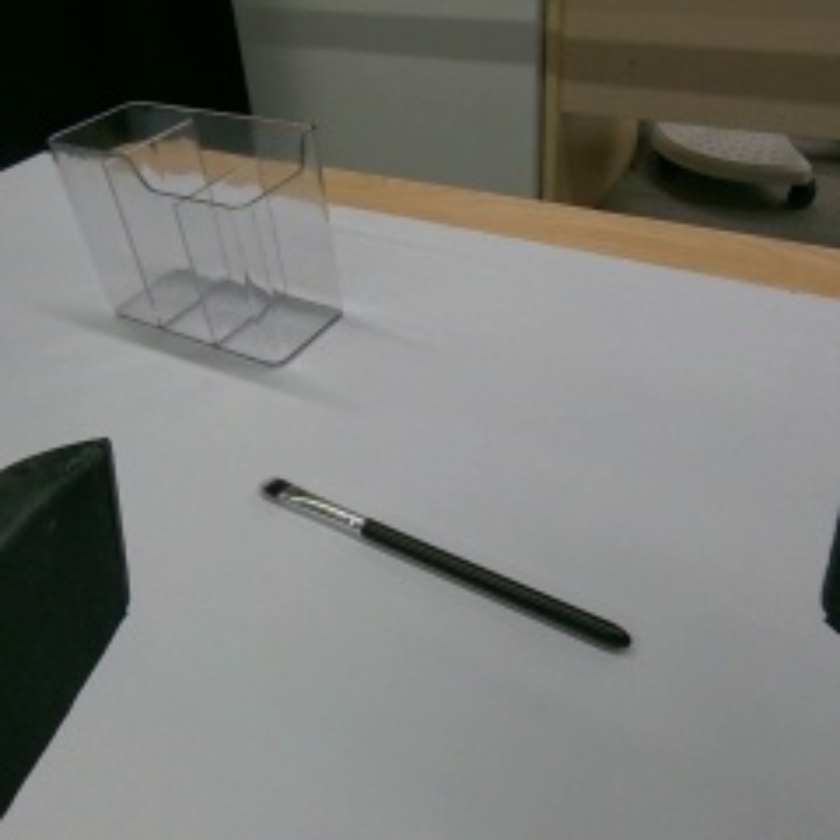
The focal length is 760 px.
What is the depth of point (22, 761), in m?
0.069
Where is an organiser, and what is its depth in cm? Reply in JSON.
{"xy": [239, 229], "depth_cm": 32.9}
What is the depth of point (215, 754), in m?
0.227
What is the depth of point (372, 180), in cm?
59.8
